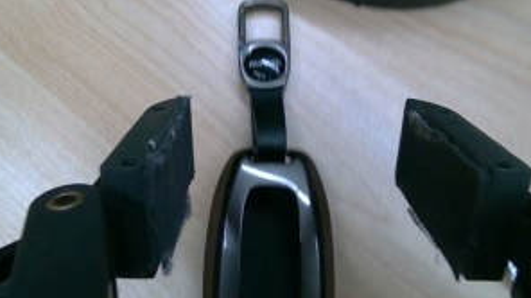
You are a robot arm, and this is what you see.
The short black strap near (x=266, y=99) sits 0.146 meters from the camera.
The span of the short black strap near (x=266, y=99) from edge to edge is 0.012 meters.
